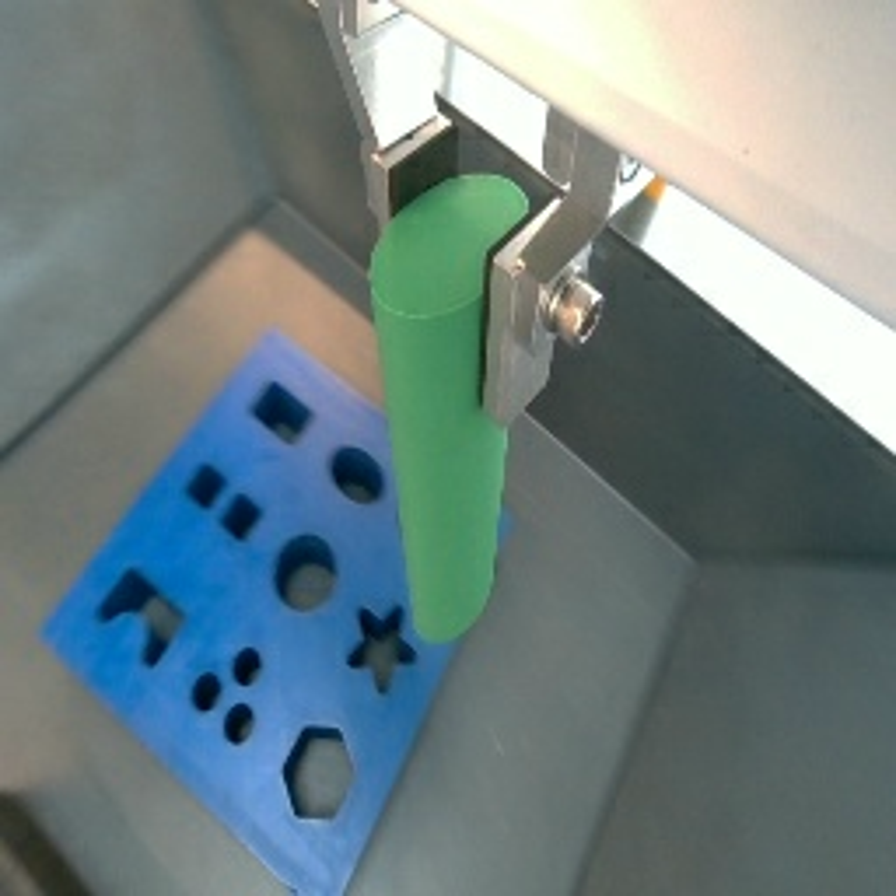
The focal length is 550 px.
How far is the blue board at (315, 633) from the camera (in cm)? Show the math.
Physical size ~ 22.6 cm
Endpoints: (141, 501), (422, 715)
Size in the image = sqrt((422 - 141)**2 + (715 - 501)**2) = 353 px
Depth = focal length * physical size / size in the image = 550 * 22.6 / 353 = 35.2 cm
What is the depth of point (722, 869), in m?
0.326
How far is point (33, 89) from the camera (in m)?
0.434
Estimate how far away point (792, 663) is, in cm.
37.3
